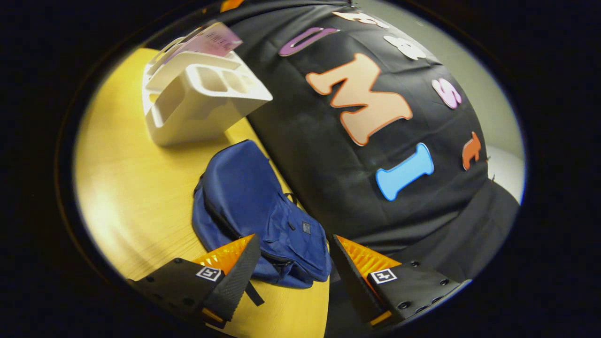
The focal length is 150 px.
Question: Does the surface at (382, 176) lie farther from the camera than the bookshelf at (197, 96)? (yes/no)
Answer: yes

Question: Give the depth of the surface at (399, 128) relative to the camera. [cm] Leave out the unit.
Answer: 47.4

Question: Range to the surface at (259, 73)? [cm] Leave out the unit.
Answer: 51.9

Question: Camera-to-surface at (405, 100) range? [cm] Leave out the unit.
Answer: 42.9

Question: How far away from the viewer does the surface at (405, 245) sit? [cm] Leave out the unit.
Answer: 56.8

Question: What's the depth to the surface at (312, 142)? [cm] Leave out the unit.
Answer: 55.2

